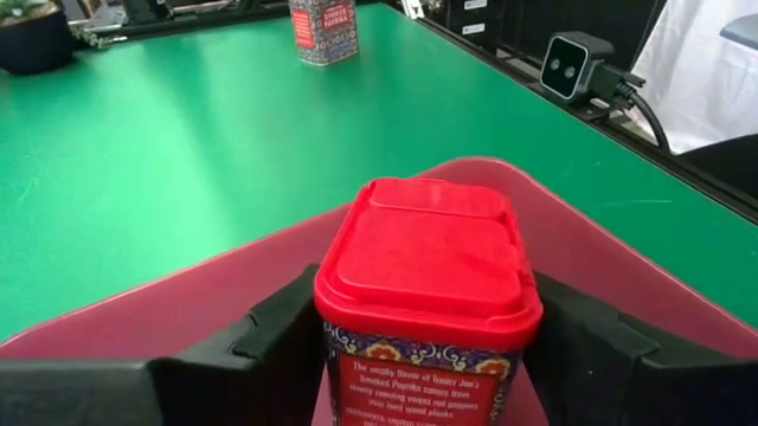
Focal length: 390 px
jaw tip to the red-lidded tin @ 430,307 distance (meters): 0.04
depth to the red lid (meters): 0.07
gripper-frame vertical shift to the red lid (meters): up by 0.02
